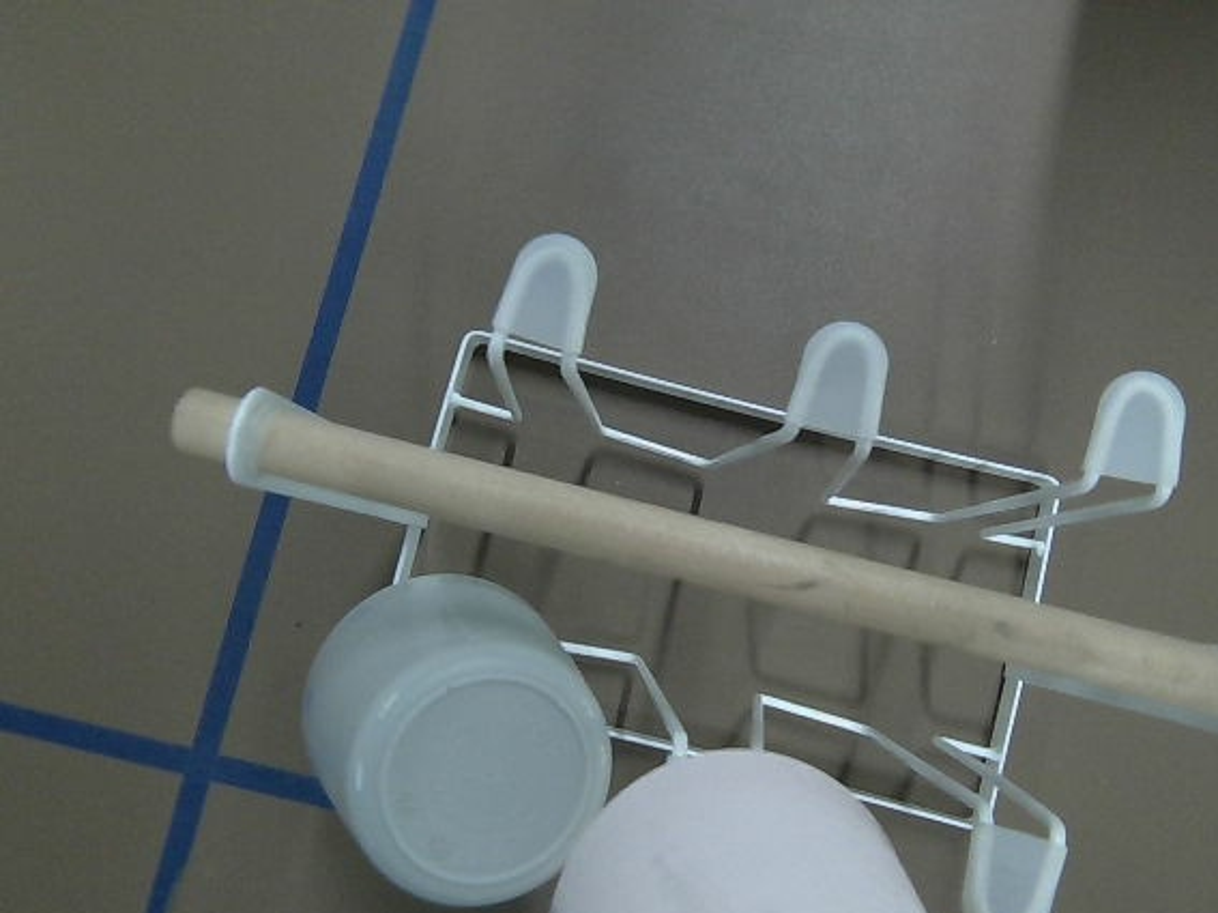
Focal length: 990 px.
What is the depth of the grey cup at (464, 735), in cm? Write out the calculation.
Real size ≈ 5.7 cm
Edge pixels: (340, 814), (574, 666)
Size in pixels = √((574 − 340)² + (814 − 666)²) = 277 px
Distance from the camera = focal length × real size / size in pixels = 990 × 5.7 / 277 = 20.4 cm
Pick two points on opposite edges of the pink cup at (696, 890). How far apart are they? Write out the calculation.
Real size ≈ 5.9 cm
Edge pixels: (557, 890), (914, 890)
Size in pixels = 914 − 557 = 357 px
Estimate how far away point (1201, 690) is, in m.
0.200
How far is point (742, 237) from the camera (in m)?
0.384
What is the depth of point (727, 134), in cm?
38.7
